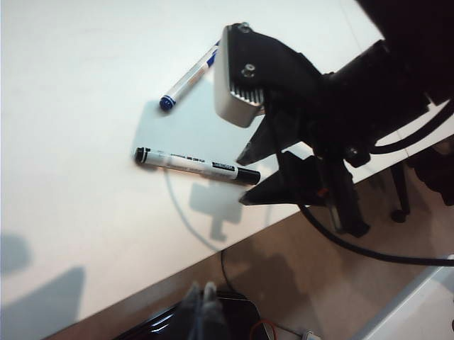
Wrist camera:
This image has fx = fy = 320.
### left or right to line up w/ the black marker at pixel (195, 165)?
Left, no doubt.

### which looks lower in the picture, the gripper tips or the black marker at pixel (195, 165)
In the picture, the gripper tips appear lower than the black marker at pixel (195, 165).

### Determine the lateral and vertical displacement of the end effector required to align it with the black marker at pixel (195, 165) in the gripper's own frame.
In gripper coordinates, pointing the fingers straight at the black marker at pixel (195, 165) calls for a shift of 34 millimetres left and 84 millimetres down.

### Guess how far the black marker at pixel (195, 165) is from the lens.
The black marker at pixel (195, 165) sits about 347 millimetres away.

